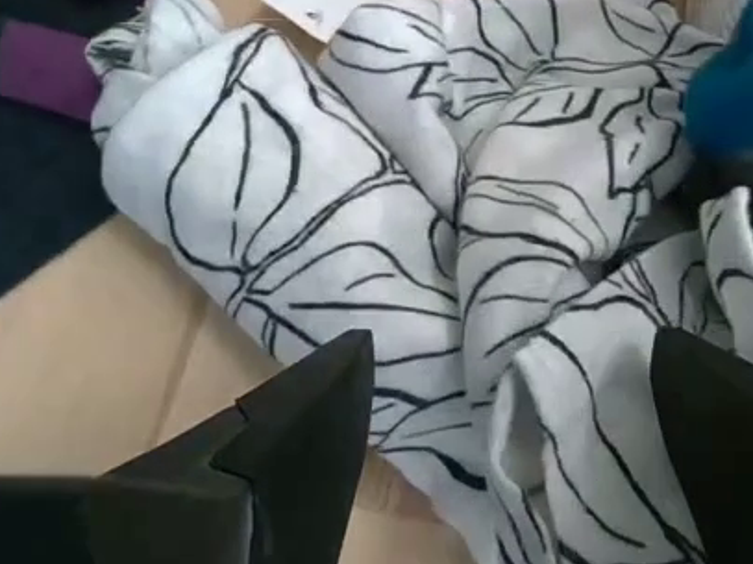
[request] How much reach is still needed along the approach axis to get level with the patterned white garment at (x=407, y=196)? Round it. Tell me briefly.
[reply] Close to 4 centimetres.
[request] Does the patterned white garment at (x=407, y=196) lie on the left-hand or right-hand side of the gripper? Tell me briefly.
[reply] That's left.
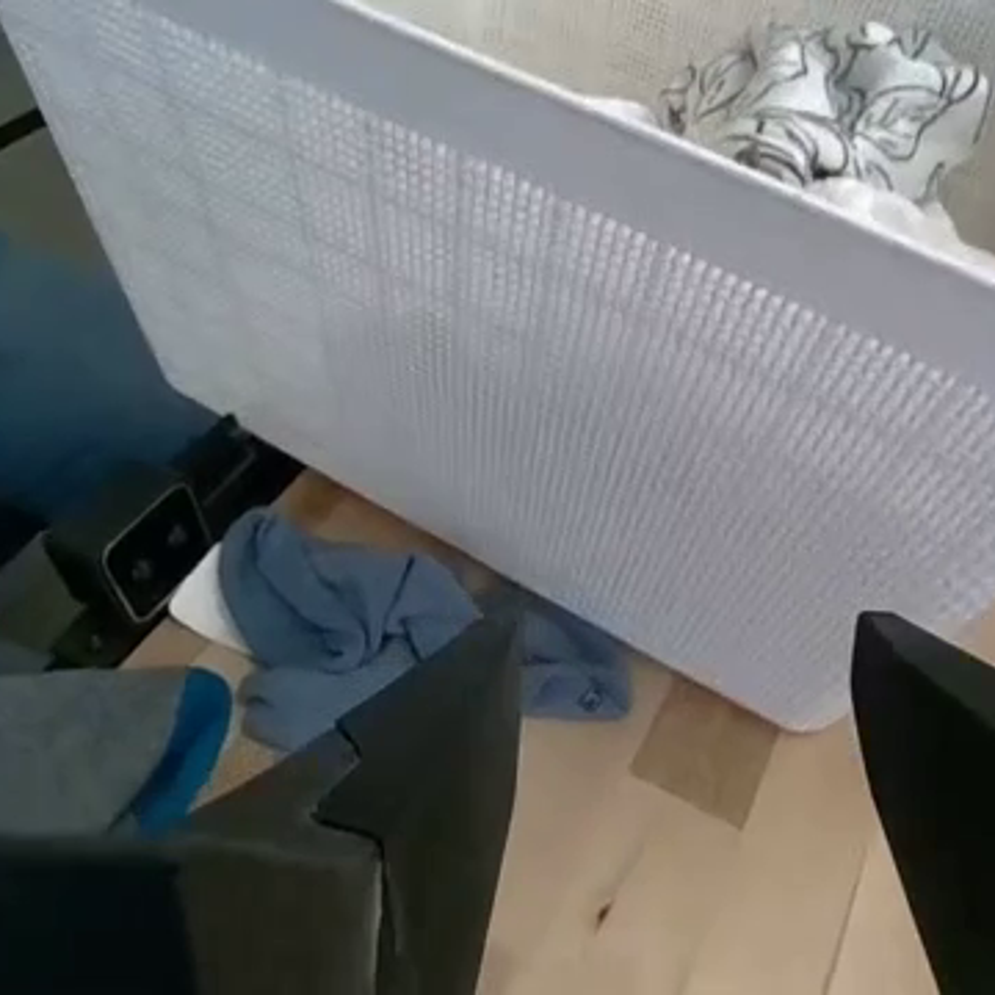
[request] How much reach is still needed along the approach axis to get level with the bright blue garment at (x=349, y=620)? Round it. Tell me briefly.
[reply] Close to 20 centimetres.
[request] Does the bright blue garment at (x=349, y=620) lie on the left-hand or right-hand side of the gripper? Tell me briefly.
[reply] That's left.
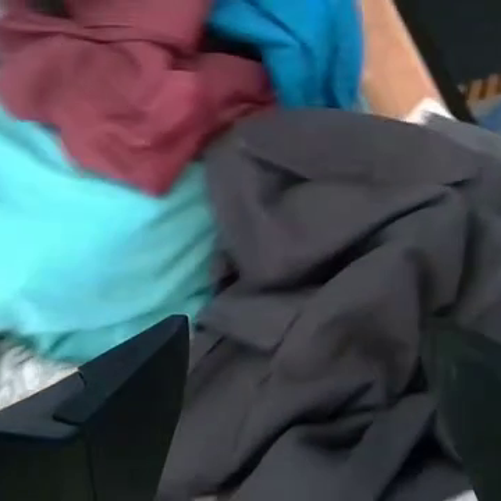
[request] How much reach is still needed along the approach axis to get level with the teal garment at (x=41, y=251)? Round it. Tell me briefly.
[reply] Close to 12 centimetres.
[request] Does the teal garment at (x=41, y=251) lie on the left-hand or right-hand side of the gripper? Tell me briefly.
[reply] That's left.
